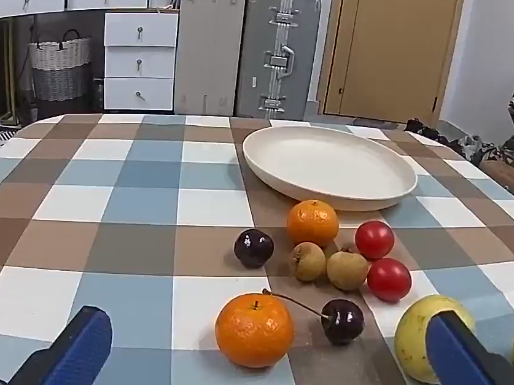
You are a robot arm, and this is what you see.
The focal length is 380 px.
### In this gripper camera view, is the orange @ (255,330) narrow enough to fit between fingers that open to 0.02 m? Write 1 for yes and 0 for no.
0

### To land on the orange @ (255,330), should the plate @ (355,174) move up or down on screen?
Down

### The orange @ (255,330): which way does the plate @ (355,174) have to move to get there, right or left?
Left

